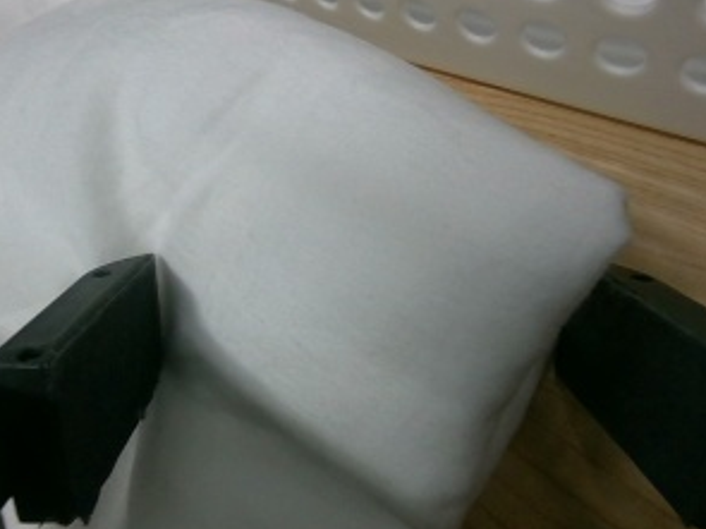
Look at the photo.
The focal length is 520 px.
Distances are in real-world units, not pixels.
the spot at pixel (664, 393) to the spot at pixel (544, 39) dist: 7.3 centimeters
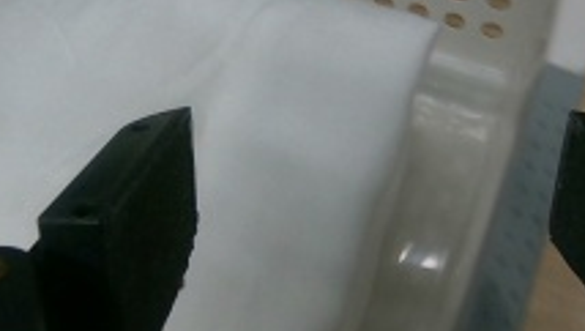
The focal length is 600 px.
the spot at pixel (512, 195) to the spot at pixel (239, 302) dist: 6.9 centimeters
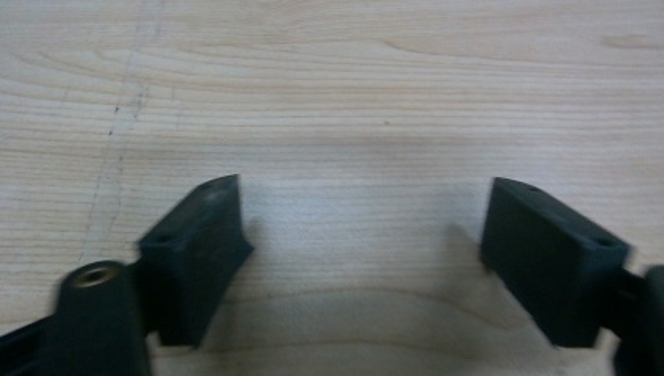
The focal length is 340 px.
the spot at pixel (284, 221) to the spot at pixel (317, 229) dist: 1.1 centimeters
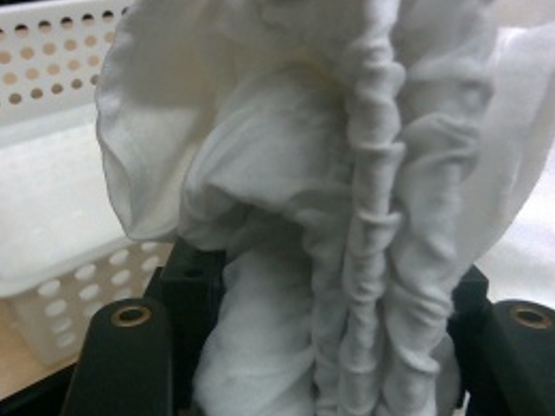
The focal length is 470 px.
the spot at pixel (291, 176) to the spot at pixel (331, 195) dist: 0.7 centimeters
